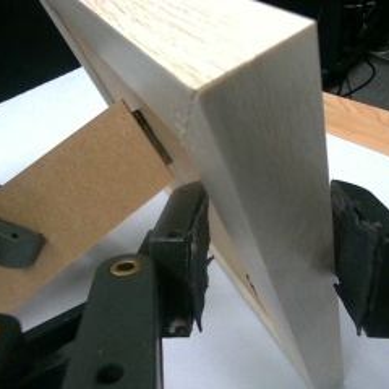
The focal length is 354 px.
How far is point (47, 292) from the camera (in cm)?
25.8
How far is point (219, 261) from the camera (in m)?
0.251
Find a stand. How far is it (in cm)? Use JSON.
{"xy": [52, 211], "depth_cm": 19.4}
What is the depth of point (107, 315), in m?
0.056
